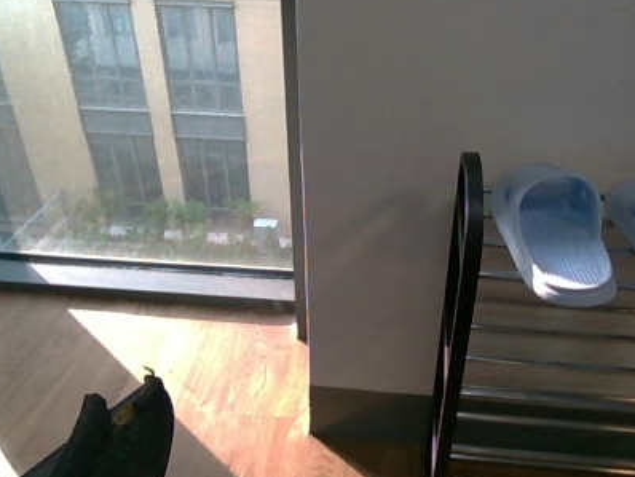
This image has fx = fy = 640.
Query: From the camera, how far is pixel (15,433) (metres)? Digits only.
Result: 1.097
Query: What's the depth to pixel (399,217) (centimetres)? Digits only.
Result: 70.2
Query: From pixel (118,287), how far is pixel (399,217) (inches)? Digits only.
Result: 32.9
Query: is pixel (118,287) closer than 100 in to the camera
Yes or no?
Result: yes
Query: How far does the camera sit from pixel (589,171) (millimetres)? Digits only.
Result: 632
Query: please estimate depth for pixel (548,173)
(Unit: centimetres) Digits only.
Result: 61.0
